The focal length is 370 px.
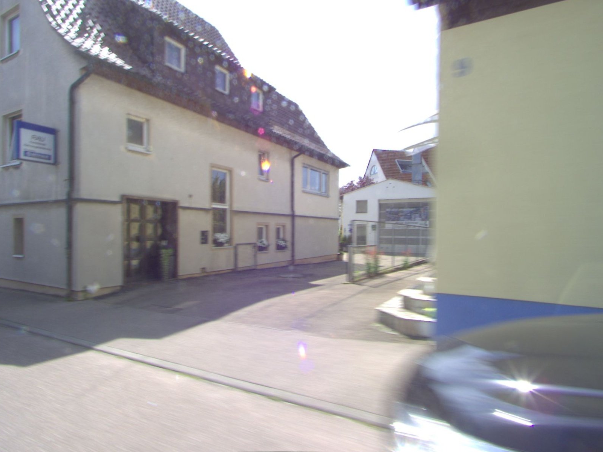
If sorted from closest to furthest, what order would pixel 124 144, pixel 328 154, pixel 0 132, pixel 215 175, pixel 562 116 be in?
pixel 562 116 → pixel 124 144 → pixel 0 132 → pixel 215 175 → pixel 328 154

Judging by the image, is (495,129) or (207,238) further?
(207,238)

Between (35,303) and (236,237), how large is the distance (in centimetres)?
611

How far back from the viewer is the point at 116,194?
8.51 metres

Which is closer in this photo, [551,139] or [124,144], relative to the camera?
[551,139]

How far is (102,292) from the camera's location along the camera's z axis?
26.9ft

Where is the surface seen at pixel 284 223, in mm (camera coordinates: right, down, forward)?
(-710, -104, 15166)

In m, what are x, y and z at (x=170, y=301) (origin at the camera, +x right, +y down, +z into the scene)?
(-2.78, 1.53, 7.61)

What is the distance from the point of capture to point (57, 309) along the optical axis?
6947 millimetres

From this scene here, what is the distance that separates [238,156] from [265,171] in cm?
199

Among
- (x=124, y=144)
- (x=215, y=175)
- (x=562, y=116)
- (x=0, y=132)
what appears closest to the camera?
(x=562, y=116)

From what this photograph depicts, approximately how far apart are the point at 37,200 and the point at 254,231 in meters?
6.70

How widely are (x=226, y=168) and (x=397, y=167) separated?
43328 millimetres

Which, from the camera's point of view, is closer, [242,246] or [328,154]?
[242,246]

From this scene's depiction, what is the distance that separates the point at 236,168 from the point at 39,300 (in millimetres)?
6823

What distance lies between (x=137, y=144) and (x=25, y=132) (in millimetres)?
2378

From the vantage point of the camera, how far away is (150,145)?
9.42 m

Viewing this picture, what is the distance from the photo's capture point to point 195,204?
10758 millimetres

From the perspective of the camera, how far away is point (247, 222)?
12952mm

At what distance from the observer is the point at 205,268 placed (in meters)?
11.1

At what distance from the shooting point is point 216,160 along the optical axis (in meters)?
11.6

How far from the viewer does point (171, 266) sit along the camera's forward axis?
982 cm

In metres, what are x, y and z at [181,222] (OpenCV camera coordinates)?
(-3.39, -0.09, 10.19)
